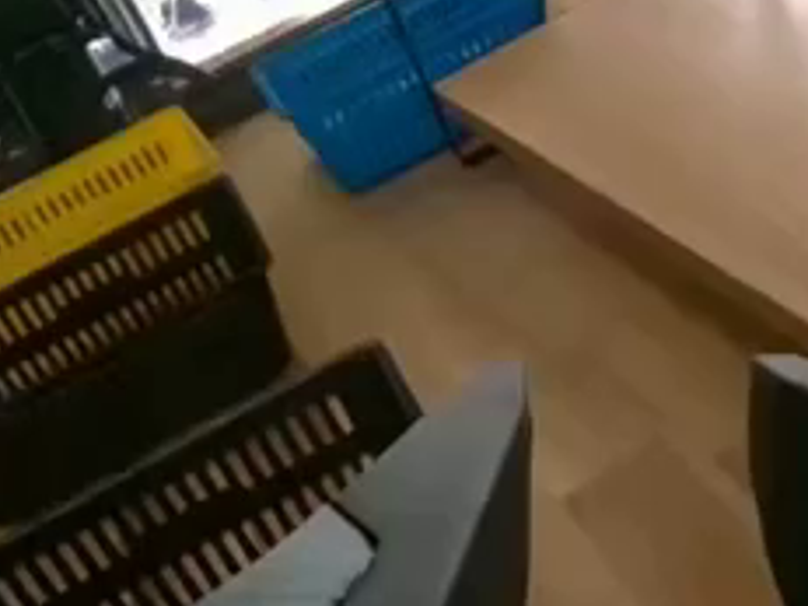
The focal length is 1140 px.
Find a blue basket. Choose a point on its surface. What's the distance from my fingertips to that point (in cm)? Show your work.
Where the fingertips would meet: at (643, 404), depth ~ 10.9 cm
Blue basket: at (344, 85), depth ~ 57.9 cm
Forward = object depth - fingertip depth = 57.9 - 10.9 = 47.0 cm
Right of the fingertips ~ -10.7 cm
Down from the fingertips ~ -8.2 cm
Distance = sqrt(forward**2 + right**2 + down**2) = sqrt(47.0**2 + (-10.7)**2 + (-8.2)**2) = 48.9 cm
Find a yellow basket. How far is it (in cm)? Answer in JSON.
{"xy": [148, 166], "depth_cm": 54.6}
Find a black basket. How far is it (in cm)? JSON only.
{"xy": [117, 380], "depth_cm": 43.0}
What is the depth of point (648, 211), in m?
0.395
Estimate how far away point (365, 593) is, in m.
0.064
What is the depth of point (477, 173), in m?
0.549
